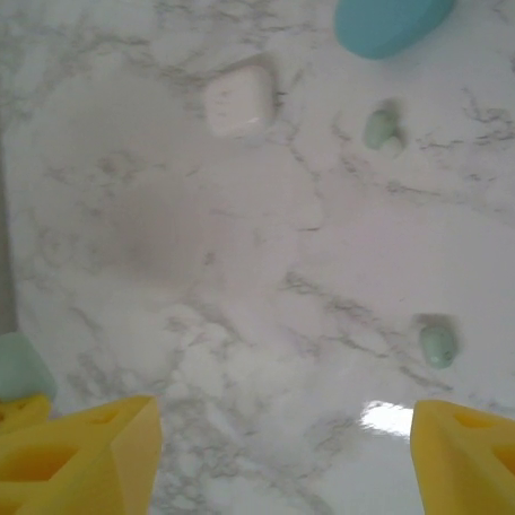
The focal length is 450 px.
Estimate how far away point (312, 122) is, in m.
0.281
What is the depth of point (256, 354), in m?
0.332
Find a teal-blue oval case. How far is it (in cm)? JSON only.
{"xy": [394, 7], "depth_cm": 21.3}
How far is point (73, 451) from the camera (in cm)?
6.9
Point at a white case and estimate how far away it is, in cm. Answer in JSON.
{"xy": [238, 99], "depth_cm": 29.4}
